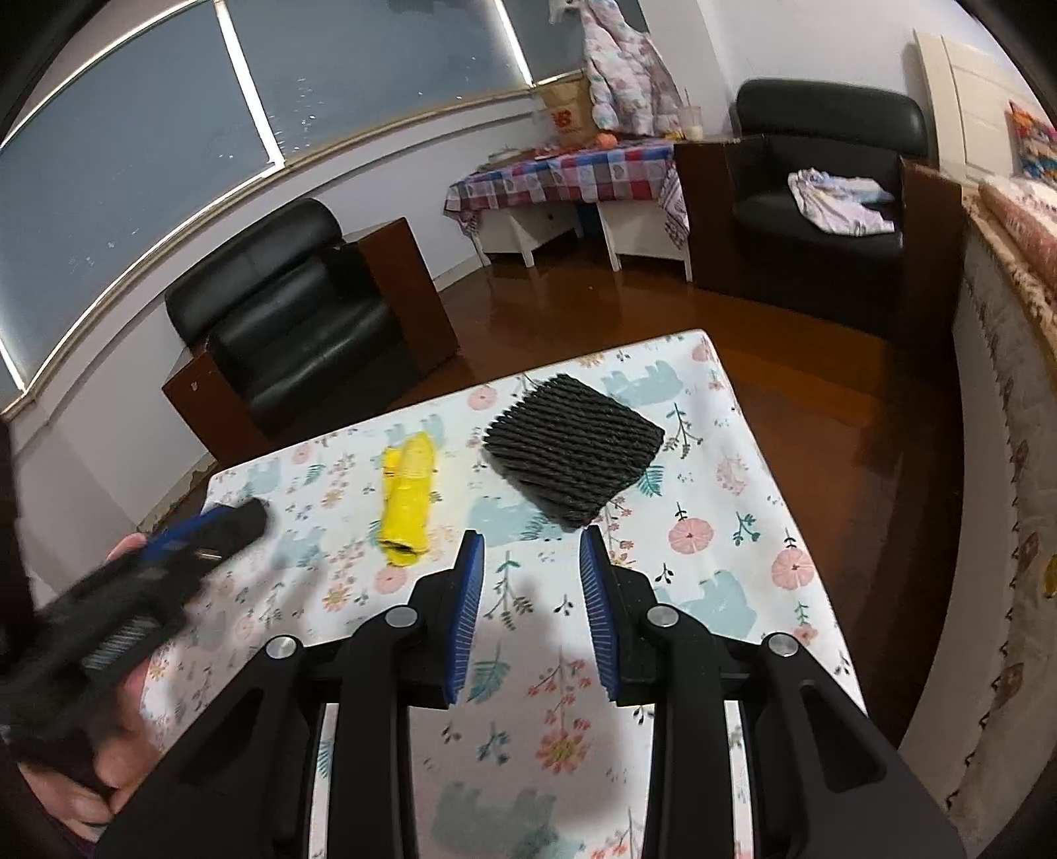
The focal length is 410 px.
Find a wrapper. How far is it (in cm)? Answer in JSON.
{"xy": [407, 499], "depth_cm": 23.6}
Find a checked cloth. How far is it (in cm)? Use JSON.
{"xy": [569, 176], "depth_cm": 137.0}
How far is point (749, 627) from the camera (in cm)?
14.5
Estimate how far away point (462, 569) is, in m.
0.100
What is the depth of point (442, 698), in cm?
6.5
